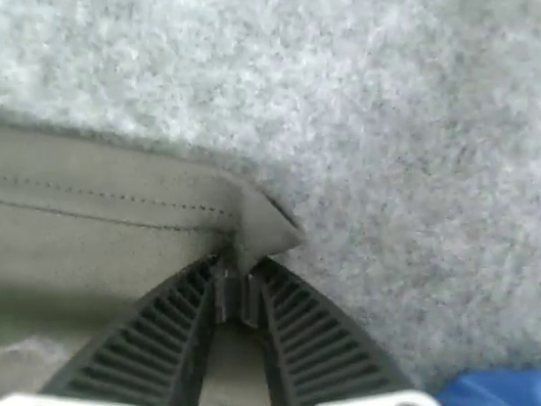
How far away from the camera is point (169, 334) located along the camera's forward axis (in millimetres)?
97

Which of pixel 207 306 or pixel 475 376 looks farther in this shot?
pixel 475 376

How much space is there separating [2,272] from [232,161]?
0.066 meters

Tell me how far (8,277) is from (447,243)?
12.2 cm

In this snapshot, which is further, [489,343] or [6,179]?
[489,343]

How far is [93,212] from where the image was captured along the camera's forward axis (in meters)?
0.119

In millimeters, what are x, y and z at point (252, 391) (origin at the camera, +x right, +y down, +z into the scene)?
(-5, 52, 131)

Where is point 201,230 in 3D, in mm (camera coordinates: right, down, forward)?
(-18, 7, 123)

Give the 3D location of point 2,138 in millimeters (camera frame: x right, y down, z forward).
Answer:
(-67, -16, 115)

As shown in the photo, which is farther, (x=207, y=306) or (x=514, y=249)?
(x=514, y=249)

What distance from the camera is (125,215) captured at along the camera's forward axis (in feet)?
0.395

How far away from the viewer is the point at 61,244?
0.120 meters

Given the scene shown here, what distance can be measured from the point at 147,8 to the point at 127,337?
0.264 ft

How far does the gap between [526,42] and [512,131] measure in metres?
0.025

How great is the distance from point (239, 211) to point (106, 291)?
0.137 ft

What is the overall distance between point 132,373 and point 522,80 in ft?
0.414

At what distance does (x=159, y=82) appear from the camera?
121 mm

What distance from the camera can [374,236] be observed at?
0.137 metres

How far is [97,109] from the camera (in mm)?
121

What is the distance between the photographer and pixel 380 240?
0.137 m

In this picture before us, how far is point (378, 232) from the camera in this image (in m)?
0.137
